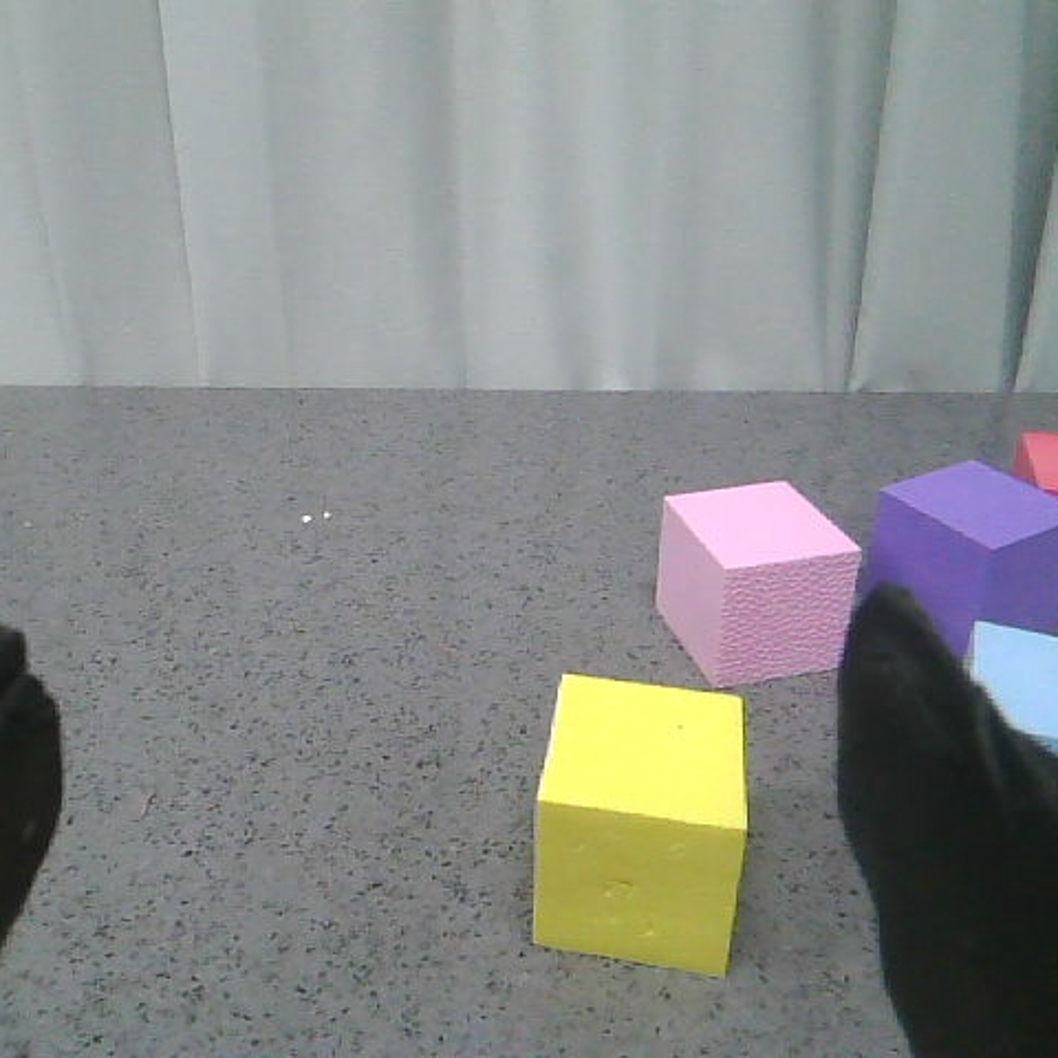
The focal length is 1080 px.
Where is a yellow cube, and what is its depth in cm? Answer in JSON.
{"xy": [644, 818], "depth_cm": 31.2}
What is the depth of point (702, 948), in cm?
33.2
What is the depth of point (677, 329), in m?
0.731
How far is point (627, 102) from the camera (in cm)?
66.9
